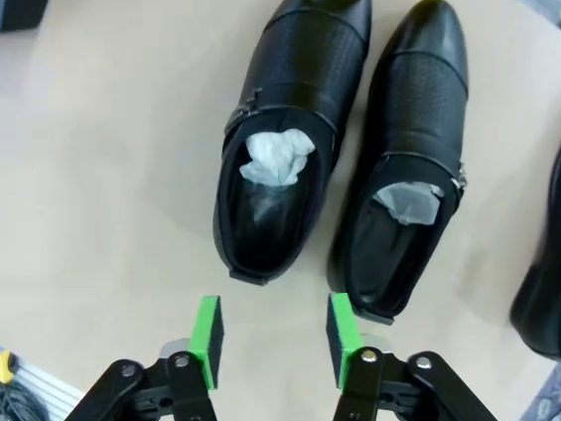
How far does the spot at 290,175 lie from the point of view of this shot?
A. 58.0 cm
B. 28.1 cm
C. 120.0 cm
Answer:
B.
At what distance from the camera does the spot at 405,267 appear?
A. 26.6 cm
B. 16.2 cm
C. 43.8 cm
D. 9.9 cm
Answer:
A.
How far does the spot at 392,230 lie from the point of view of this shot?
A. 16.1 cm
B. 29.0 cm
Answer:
B.
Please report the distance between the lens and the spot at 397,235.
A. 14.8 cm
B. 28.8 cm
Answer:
B.
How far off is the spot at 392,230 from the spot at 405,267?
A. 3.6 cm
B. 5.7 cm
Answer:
A.
